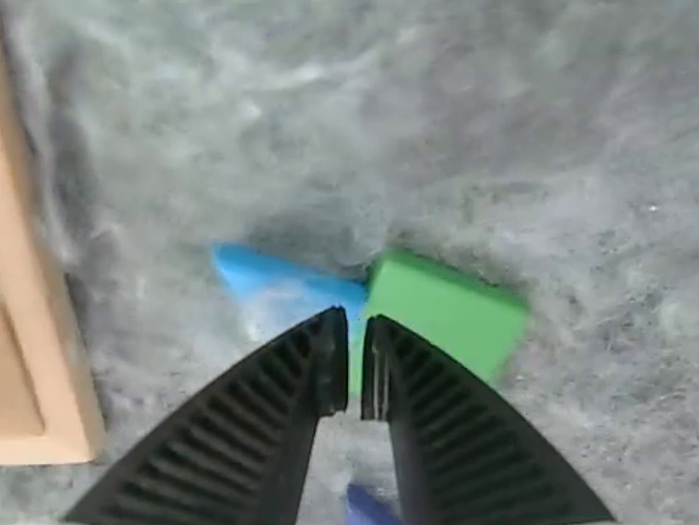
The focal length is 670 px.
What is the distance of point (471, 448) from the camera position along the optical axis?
0.316 feet

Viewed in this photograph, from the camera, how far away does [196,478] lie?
0.088m

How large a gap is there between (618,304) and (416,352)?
0.061m

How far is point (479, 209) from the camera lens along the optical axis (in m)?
0.146

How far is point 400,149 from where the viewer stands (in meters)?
0.140

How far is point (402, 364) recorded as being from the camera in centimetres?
11.8

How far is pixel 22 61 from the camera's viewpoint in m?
0.139

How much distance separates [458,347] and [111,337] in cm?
8.4

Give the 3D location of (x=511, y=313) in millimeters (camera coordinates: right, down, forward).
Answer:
(37, 12, 150)

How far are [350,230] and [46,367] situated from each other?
8.0cm

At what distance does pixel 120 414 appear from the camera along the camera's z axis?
18.0cm

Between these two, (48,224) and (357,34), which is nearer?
(357,34)

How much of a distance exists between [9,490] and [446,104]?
0.161 m

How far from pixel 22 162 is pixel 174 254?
0.036 meters

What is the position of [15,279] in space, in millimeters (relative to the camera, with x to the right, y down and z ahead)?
(-74, 4, 155)

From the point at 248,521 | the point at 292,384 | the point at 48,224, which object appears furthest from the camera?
the point at 48,224

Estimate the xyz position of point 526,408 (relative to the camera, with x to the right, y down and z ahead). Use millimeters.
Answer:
(45, 37, 169)

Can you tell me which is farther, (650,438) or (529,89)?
(650,438)

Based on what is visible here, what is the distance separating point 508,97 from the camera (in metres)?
0.134

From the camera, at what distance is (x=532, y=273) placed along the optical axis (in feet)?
0.498

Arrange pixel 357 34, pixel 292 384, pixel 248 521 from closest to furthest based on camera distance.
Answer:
pixel 248 521
pixel 292 384
pixel 357 34

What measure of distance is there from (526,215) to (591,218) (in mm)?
14

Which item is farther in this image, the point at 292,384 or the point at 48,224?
the point at 48,224
